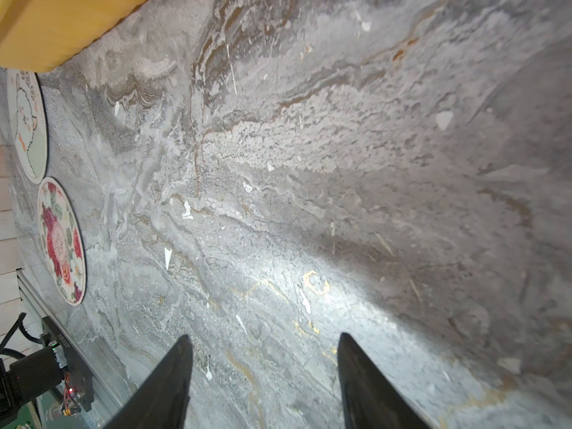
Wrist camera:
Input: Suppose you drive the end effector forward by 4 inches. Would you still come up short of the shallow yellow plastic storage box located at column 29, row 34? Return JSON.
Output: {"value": true}
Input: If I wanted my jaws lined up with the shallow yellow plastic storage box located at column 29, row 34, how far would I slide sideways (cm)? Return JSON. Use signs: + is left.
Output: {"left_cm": 18.4}
